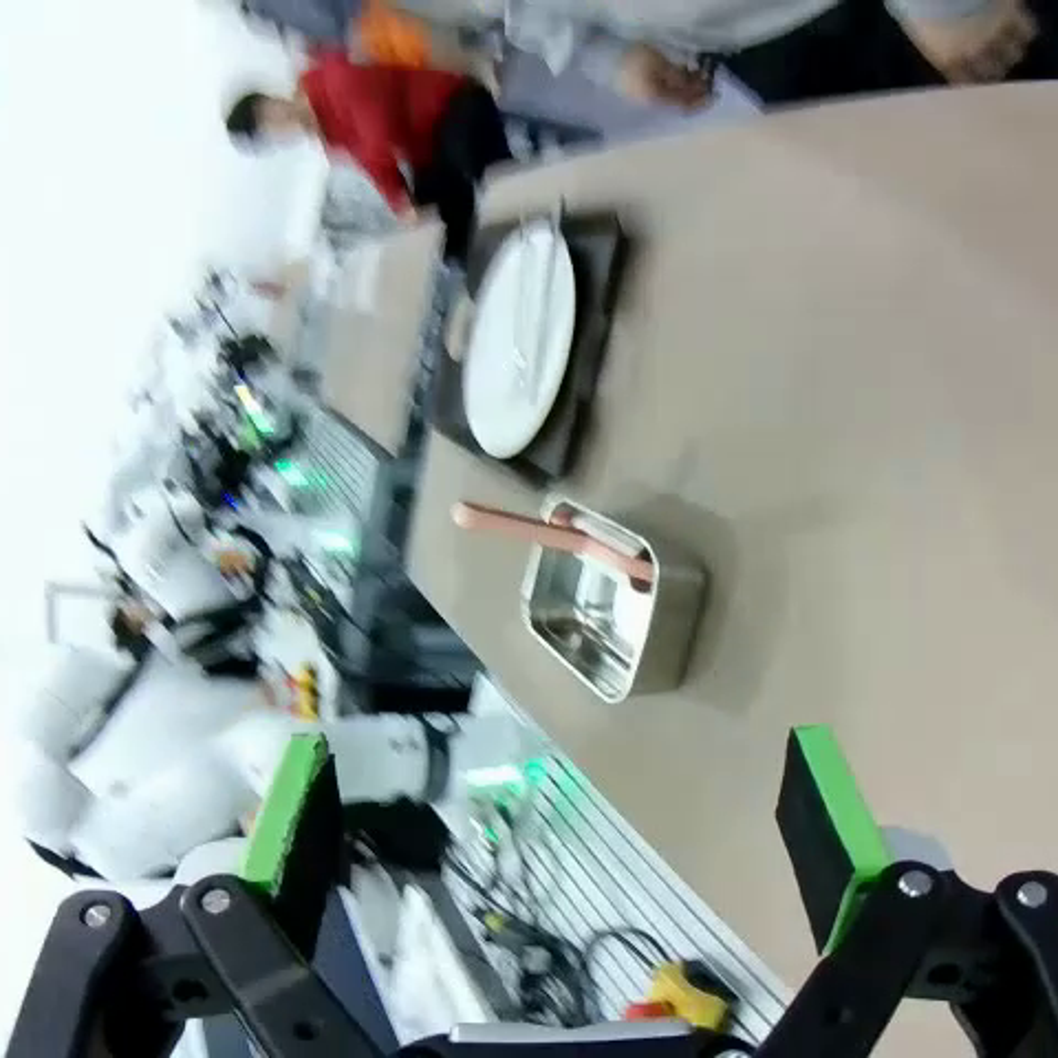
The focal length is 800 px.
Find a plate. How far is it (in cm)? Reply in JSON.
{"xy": [521, 331], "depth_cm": 88.0}
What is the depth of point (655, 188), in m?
0.703
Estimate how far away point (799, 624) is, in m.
0.510
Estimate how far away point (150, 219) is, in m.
3.706
